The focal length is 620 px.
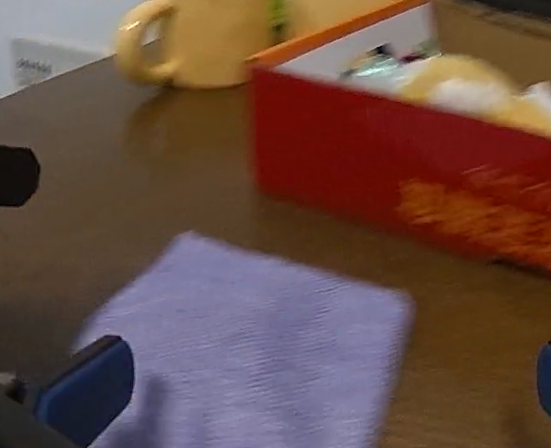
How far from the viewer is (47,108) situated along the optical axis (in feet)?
1.45

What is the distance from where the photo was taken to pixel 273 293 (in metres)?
0.23

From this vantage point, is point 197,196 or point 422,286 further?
point 197,196

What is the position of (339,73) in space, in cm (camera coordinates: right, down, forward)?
(3.6, -8.7, 35.1)

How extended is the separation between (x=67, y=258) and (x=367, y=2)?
1.015 feet

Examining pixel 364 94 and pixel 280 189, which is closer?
pixel 364 94

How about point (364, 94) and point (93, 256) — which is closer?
point (364, 94)

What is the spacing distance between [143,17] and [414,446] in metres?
0.34

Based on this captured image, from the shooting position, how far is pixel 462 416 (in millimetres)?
196

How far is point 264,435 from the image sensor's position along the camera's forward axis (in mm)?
180

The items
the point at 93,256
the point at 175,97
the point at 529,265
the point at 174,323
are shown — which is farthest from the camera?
the point at 175,97

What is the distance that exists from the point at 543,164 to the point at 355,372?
0.11 meters

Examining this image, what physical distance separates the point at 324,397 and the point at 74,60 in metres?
1.07

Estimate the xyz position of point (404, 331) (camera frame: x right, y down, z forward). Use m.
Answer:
(0.049, 0.041, 0.232)

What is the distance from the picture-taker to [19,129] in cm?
41.2

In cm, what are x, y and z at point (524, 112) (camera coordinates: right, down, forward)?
(10.8, -4.8, 25.2)

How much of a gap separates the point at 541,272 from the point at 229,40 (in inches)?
11.51

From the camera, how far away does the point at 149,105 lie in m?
0.44

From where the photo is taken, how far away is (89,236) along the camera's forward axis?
11.60 inches

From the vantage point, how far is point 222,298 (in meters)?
0.23

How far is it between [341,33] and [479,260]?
0.16 metres

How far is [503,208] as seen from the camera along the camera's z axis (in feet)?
0.81

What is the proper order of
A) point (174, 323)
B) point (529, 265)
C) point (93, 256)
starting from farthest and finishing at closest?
point (93, 256)
point (529, 265)
point (174, 323)
